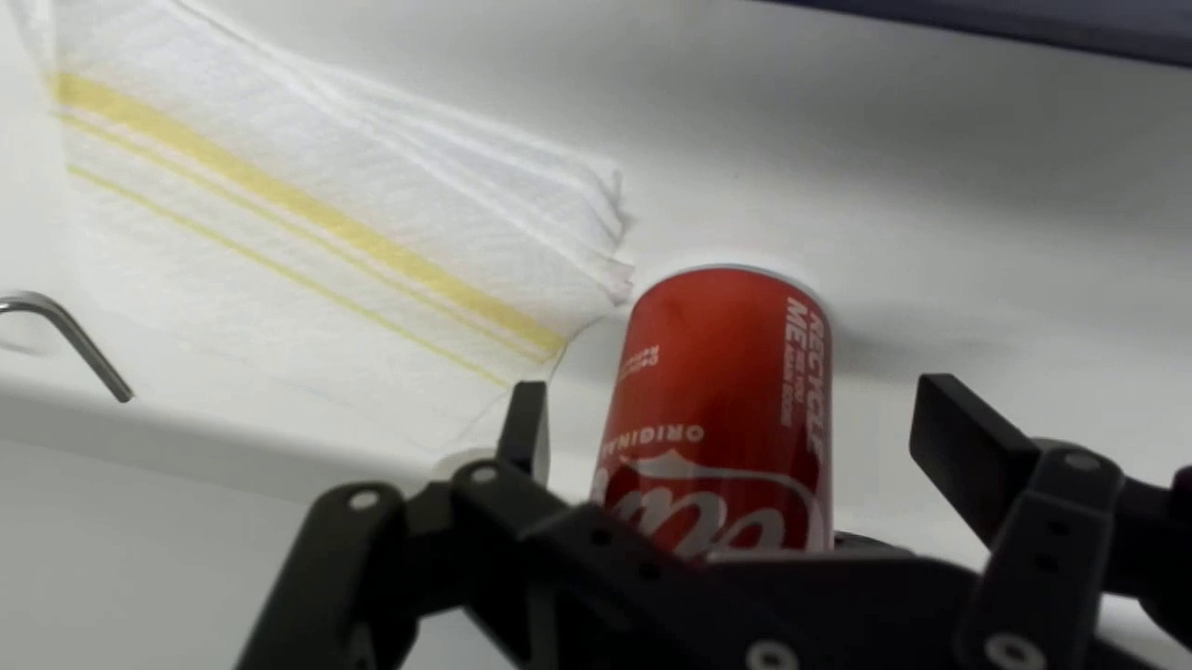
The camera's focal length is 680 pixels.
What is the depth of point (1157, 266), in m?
0.152
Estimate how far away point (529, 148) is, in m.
0.160
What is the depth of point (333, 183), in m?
0.181
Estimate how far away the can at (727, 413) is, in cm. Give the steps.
Physical size ≈ 5.4 cm
Edges: (608, 413), (831, 413)
Apparent size = 831 - 608 = 223 px
Depth = focal length * physical size / apparent size = 680 * 5.4 / 223 = 16.5 cm
